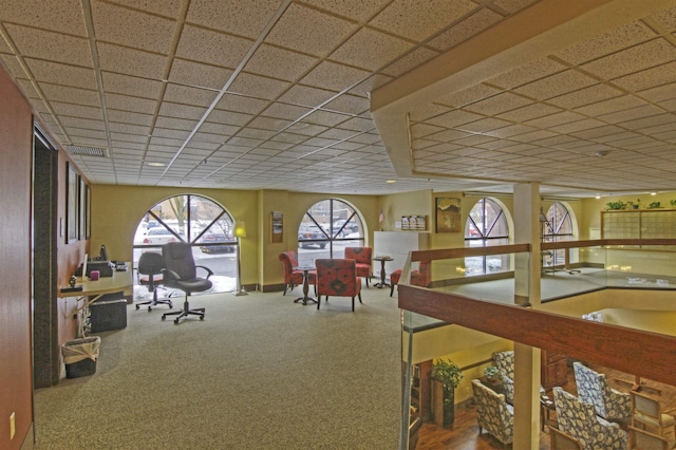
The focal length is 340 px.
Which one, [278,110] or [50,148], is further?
[50,148]

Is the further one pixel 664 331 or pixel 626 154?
pixel 664 331

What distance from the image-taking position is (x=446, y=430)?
541 cm

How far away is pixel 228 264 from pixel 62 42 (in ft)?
24.3

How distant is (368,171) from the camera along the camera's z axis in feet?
17.4

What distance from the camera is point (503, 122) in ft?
8.77

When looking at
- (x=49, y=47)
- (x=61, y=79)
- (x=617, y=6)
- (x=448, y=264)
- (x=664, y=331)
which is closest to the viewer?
(x=617, y=6)

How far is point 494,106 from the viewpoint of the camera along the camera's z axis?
231 centimetres

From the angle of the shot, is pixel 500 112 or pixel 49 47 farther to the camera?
pixel 500 112

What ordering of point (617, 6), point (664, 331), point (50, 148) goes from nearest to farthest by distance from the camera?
point (617, 6)
point (50, 148)
point (664, 331)

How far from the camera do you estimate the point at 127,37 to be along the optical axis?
4.82 feet

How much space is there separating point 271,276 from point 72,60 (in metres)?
6.87

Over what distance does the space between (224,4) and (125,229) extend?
7.19 metres

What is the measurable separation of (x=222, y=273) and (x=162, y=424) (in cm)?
595

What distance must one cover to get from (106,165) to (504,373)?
7546mm

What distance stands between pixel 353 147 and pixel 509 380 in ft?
16.5

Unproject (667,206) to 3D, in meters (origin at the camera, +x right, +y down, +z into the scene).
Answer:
(8.75, -0.49, 8.98)

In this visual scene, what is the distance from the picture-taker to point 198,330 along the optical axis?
5.18m

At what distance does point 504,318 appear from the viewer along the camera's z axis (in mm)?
1155

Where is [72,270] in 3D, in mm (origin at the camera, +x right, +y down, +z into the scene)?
(-3414, 591, 4344)

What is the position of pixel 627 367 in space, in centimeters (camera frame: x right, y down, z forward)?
(75, 37, 88)

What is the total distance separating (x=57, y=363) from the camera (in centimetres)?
338

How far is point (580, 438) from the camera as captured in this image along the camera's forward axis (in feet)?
17.7
